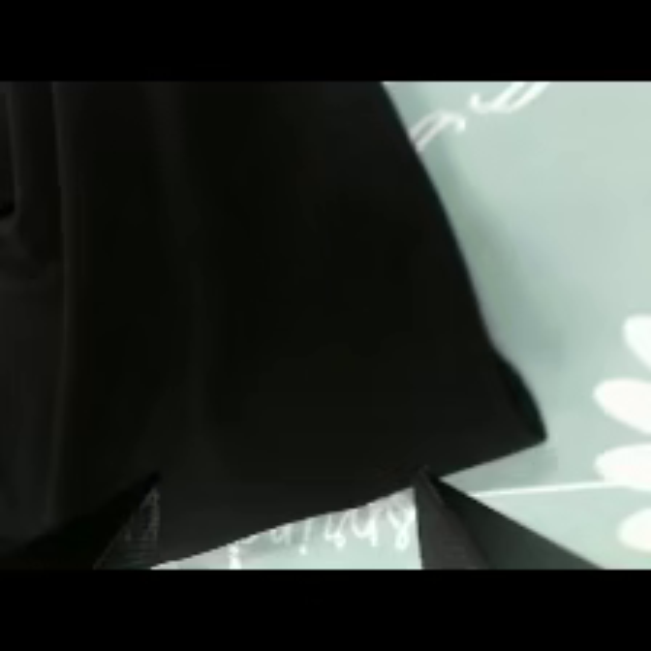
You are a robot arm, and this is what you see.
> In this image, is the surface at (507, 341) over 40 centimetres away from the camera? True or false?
False.
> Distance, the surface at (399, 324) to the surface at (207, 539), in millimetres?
146 millimetres.
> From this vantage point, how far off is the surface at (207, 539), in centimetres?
30.2 centimetres.
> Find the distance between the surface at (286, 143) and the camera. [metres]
0.225 metres.
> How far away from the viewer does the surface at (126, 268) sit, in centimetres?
26.2 centimetres.
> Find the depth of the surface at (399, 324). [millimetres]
214 millimetres.
